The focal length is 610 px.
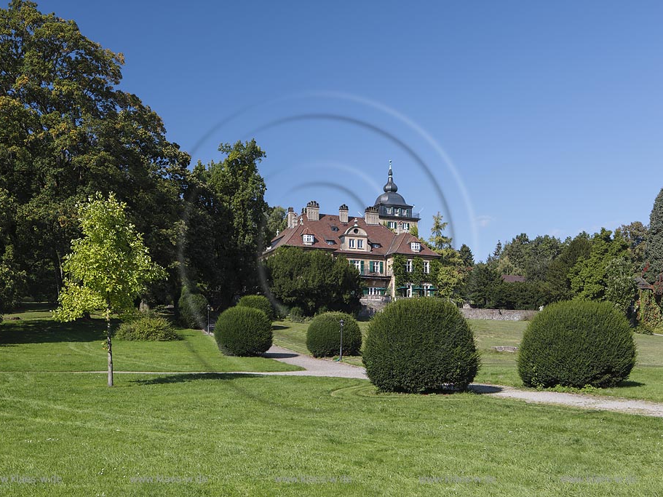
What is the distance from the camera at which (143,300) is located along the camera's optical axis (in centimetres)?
4891

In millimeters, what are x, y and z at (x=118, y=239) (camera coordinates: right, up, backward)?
(-6724, 274, -19114)

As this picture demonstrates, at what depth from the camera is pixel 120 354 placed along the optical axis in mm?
29340

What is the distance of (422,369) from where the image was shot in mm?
17635

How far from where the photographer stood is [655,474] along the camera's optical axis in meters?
9.09

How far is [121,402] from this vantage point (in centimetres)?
1551

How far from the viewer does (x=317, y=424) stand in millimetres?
12957

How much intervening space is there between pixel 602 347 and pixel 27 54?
1482 inches

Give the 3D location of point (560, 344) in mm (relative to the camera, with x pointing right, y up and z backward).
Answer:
(7105, -2981, -19158)

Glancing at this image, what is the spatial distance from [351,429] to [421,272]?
67058 millimetres

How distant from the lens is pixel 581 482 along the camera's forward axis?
28.3 ft

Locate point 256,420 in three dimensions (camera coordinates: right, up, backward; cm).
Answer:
(-163, -374, -1322)

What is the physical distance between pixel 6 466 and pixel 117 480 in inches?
81.4

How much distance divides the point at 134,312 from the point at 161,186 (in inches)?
930

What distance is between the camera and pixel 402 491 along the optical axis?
8.23 metres

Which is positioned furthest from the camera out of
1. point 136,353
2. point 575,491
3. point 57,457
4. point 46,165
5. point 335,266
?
point 335,266

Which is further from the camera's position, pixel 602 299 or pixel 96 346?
pixel 602 299

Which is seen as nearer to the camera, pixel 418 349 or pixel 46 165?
pixel 418 349

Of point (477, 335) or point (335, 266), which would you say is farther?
point (335, 266)

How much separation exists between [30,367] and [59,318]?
5.39 metres

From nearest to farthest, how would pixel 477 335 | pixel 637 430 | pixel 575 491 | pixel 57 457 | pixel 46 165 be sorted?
pixel 575 491 < pixel 57 457 < pixel 637 430 < pixel 46 165 < pixel 477 335

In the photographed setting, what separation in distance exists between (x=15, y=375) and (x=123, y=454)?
39.6 feet

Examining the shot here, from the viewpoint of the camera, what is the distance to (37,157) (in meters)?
37.8
